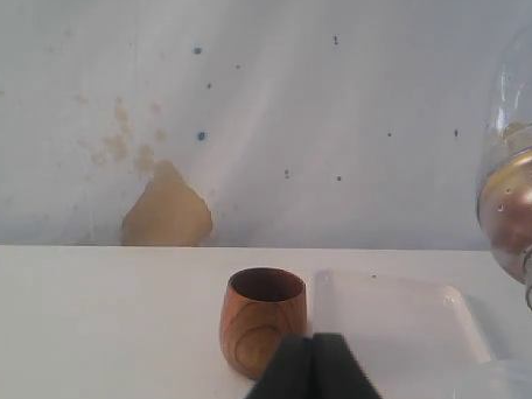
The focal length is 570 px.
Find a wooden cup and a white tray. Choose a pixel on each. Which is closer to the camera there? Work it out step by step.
Wooden cup: at (245, 343), depth ≈ 40.0 cm
White tray: at (411, 331), depth ≈ 49.7 cm
Compare the depths: 40.0 < 49.7
Answer: wooden cup
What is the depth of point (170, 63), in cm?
57.2
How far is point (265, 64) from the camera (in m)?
0.587
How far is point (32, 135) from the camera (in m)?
0.575
